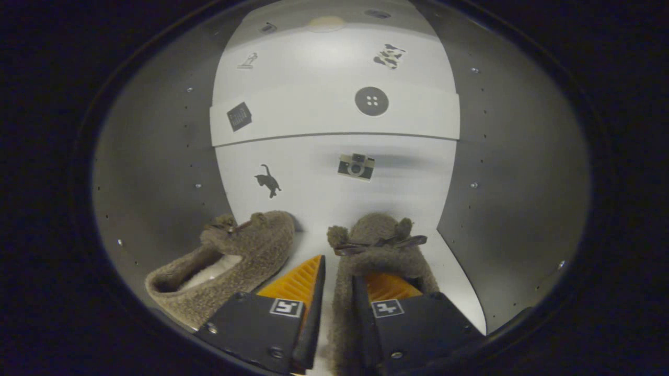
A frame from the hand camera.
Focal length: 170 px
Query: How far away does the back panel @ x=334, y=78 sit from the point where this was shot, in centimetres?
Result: 14.9cm
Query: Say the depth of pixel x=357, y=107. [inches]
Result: 6.5in
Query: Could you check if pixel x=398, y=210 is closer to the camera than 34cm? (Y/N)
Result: Y
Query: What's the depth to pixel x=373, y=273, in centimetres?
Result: 10.6cm
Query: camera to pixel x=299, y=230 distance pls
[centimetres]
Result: 24.5cm
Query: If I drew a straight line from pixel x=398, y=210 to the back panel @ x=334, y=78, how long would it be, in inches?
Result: 8.2in
